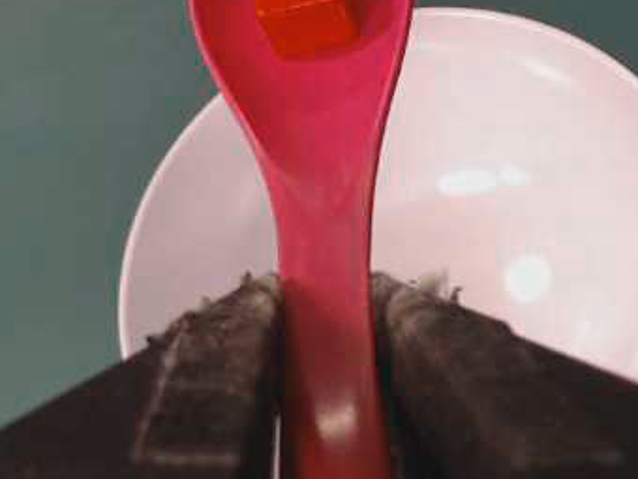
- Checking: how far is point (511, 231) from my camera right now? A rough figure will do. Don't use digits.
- Thirty-five centimetres
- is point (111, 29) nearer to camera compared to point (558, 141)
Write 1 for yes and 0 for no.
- 0
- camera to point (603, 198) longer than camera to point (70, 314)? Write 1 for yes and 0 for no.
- 0
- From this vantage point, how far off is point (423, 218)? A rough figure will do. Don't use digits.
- Thirty-five centimetres
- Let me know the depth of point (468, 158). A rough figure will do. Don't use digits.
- Thirty-five centimetres
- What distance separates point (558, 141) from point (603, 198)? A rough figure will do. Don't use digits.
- Two centimetres
